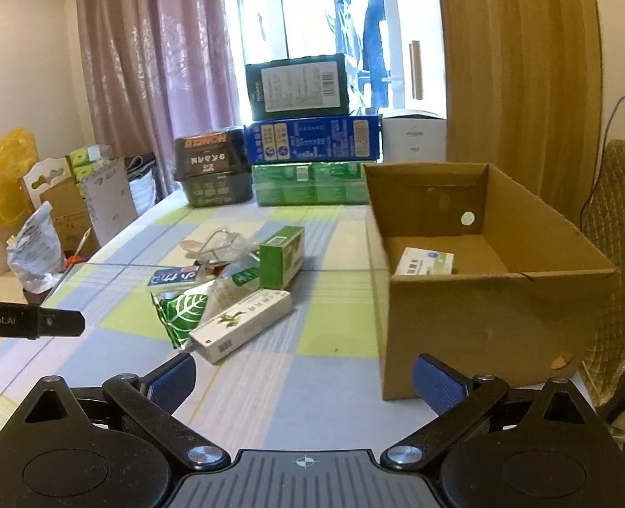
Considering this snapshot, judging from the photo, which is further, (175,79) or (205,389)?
(175,79)

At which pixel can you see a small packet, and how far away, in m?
(426, 262), 0.434 m

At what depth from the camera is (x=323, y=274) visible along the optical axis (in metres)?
0.49

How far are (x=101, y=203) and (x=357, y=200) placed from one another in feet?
3.72

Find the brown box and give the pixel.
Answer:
(478, 324)

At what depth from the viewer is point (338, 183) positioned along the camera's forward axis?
2.255 feet

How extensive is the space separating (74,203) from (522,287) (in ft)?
4.79

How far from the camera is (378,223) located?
0.56 metres

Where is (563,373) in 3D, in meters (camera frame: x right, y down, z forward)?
(0.254, 0.114, 0.259)

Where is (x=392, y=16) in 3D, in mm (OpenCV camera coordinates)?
(395, -1175, 1351)

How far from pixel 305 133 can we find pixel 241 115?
3.658ft

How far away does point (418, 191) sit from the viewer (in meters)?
0.52

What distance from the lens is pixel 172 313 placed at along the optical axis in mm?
370

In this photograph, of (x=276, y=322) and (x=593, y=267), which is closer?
(x=593, y=267)

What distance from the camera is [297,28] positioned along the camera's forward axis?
1.82 meters

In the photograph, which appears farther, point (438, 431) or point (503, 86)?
point (503, 86)

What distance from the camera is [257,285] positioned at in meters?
0.44

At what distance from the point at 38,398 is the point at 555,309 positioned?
0.32 metres

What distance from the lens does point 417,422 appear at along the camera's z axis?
10.14 inches
